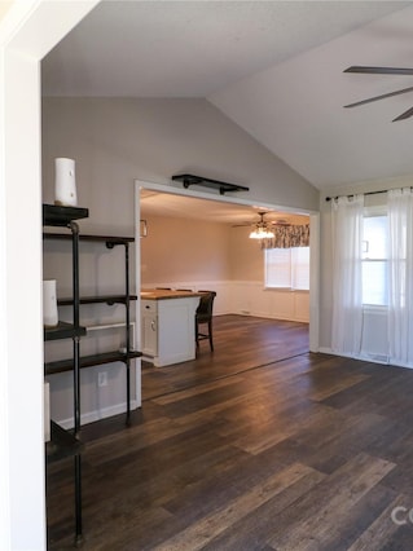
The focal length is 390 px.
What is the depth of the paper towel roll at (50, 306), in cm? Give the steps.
Edges: (50, 279), (51, 327)
Physical span ≈ 23.2 cm
Apparent span = sqrt((51 - 50)^2 + (327 - 279)^2) = 48 px
Distance from the camera = focal length * physical span / apparent span = 390 * 23.2 / 48 = 188.5 cm
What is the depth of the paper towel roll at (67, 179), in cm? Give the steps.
Edges: (66, 157), (65, 206)
Physical span ≈ 24.7 cm
Apparent span = sqrt((66 - 65)^2 + (206 - 157)^2) = 49 px
Distance from the camera = focal length * physical span / apparent span = 390 * 24.7 / 49 = 196.6 cm
